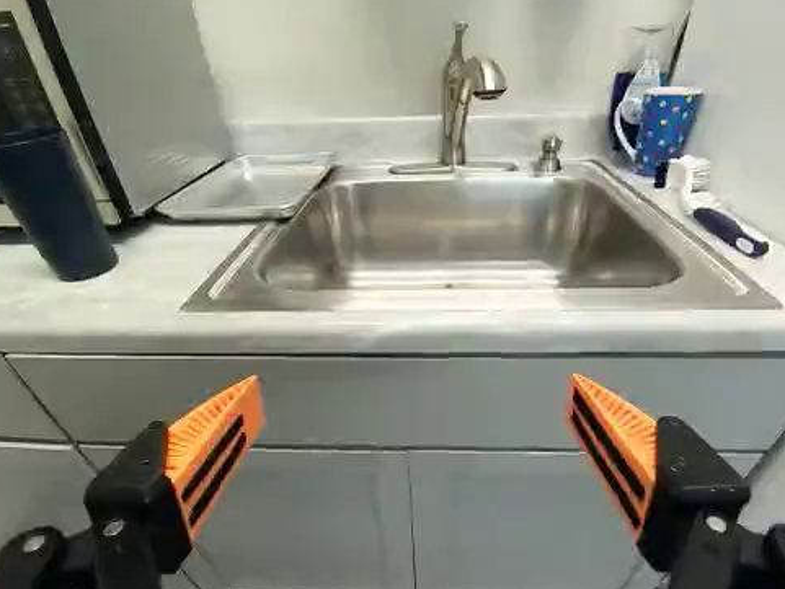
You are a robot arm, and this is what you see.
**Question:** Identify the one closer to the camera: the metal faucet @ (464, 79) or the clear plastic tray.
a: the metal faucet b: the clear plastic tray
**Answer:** a

